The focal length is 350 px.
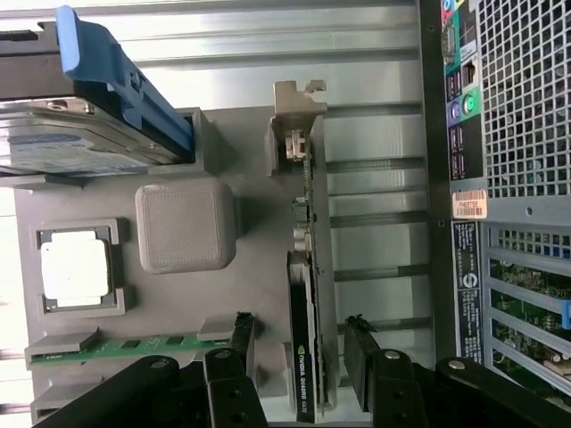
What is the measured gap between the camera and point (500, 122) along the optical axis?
18.7cm

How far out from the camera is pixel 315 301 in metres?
0.175

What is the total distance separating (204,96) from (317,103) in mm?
148

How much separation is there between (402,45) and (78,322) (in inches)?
11.94

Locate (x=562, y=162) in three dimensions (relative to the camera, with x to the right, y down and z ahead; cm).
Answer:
(12.0, -2.4, 15.0)

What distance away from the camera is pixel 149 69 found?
248 mm

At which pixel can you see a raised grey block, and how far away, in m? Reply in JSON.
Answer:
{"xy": [186, 226], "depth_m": 0.107}

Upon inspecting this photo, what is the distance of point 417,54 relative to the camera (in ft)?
0.830

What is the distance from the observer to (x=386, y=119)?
0.255m

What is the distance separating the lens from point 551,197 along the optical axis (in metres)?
0.154

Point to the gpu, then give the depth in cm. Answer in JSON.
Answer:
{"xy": [310, 259], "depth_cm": 17.6}

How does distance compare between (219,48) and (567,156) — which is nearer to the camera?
(567,156)

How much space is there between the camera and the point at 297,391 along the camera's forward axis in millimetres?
182

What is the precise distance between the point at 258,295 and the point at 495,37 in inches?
8.30

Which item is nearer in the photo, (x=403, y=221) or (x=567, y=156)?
(x=567, y=156)

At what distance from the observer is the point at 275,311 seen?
25.1 centimetres

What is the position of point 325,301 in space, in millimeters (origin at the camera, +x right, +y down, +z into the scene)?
(29, 60, 253)

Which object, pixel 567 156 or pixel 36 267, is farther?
pixel 36 267

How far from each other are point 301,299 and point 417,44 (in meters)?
0.204
